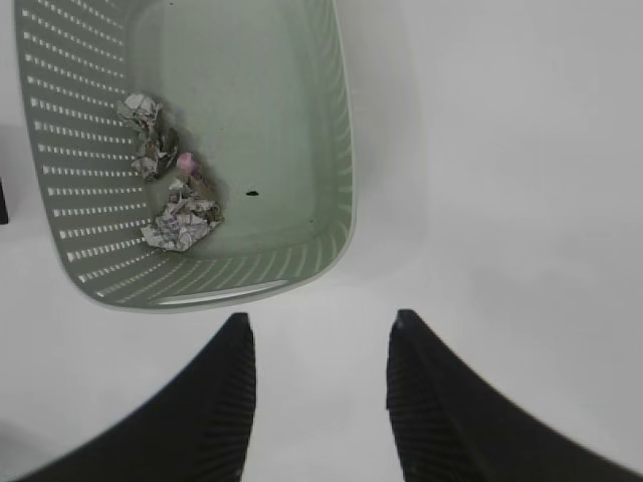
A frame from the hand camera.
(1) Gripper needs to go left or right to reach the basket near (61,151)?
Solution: left
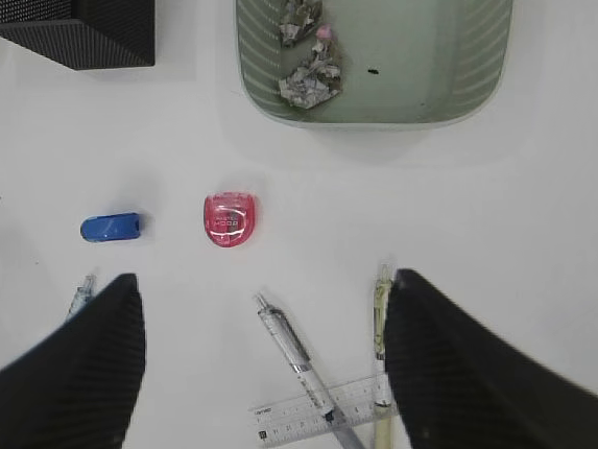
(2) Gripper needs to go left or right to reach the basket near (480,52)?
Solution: right
